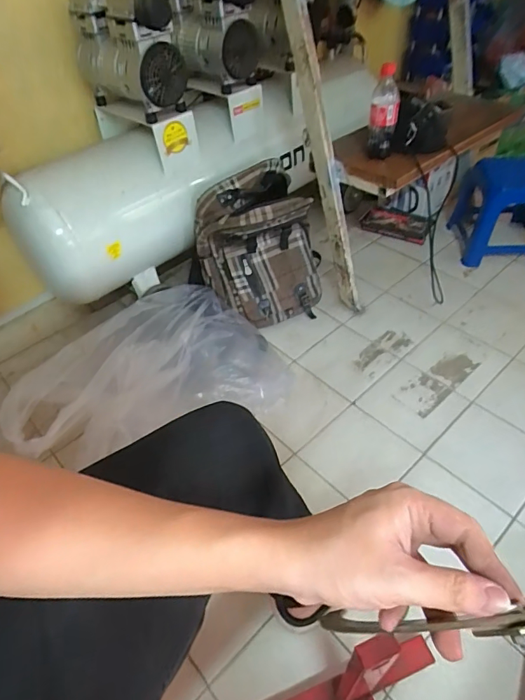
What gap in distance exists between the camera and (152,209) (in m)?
1.12

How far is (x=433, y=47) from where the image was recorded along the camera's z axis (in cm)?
167.1

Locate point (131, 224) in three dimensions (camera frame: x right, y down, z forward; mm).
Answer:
(-330, -317, 1117)

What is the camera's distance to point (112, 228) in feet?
3.62

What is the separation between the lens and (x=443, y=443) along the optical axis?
0.94 meters

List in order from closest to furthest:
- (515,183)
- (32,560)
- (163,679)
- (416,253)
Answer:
(32,560), (163,679), (515,183), (416,253)

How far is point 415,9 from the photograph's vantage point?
60.84 inches

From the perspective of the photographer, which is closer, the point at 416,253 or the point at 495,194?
the point at 495,194

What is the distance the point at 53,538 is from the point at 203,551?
8.6cm

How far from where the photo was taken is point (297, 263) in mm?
1207

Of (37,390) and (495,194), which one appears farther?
(495,194)

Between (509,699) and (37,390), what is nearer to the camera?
(509,699)

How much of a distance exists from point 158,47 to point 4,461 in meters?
0.91

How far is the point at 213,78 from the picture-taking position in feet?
3.69

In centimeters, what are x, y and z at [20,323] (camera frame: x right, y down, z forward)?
(-73.6, -8.2, 134.2)

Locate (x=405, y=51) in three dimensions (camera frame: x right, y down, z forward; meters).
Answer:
(0.553, -1.152, 1.707)

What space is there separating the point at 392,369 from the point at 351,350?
0.389ft

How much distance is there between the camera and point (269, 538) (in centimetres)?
25.1

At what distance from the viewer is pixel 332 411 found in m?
1.03

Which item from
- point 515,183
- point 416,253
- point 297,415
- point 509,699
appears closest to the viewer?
point 509,699

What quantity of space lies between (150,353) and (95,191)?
0.46 m

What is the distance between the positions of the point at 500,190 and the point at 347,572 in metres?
1.24

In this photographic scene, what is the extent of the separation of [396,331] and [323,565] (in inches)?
39.24
